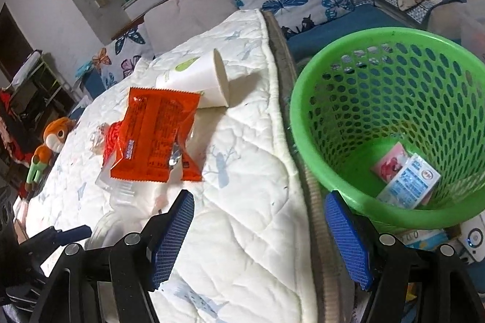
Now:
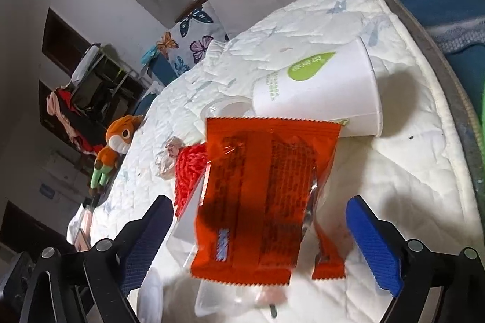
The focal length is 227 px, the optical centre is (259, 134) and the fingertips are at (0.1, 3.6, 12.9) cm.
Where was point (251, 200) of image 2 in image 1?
[147, 127]
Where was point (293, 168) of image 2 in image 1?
[170, 112]
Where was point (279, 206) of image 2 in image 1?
[161, 131]
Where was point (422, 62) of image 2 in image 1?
[271, 66]
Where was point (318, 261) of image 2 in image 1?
[183, 167]
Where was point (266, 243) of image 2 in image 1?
[153, 150]
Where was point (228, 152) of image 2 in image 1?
[138, 101]
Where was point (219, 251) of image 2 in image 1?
[127, 152]
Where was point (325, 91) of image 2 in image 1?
[191, 76]
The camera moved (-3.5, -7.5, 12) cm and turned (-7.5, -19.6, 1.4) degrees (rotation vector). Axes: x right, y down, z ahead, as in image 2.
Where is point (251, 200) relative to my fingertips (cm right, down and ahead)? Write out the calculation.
In image 1: (147, 127)
Lens distortion: noticeable, but triangulation still works here
With the camera's turn undone = (147, 127) rotated by (7.5, 19.6, -1.4) degrees = (231, 100)
Disparity in y = 100 - 200 = -100 px
Pixels from centre = 100 - 134 = -34 px
Depth = (focal length * move down - pixels from centre * move ahead) / disparity = (227 * (-7.5) - (-34) * 12) / (-100) = (-1702.5 - (-408)) / (-100) = -1294.5 / (-100) = 12.9 cm
Right of the camera: about -0.5 cm
Down from the camera: about 3.9 cm
Offset = (right, down, depth) - fingertips = (-0.5, 3.9, 12.9) - (0.1, 3.6, 12.9) = (-0.6, 0.3, 0.0) cm
Between the fingers? yes
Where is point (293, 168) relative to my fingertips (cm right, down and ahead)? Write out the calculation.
In image 1: (170, 112)
Lens distortion: small
With the camera's turn undone = (170, 112) rotated by (7.5, 19.6, -1.4) degrees = (250, 85)
Disparity in y = 85 - 168 = -83 px
Pixels from centre = 85 - 134 = -49 px
Depth = (focal length * move down - pixels from centre * move ahead) / disparity = (227 * (-7.5) - (-49) * 12) / (-83) = (-1702.5 - (-588)) / (-83) = -1114.5 / (-83) = 13.4 cm
Right of the camera = (x - centre x) * depth / focal length = (293 - 259) * 13.4 / 227 = 2.0 cm
Down from the camera = (y - centre y) * depth / focal length = (168 - 134) * 13.4 / 227 = 2.0 cm
Offset = (right, down, depth) - fingertips = (2.0, 2.0, 13.4) - (0.1, 3.6, 12.9) = (1.9, -1.6, 0.5) cm
Between the fingers? maybe
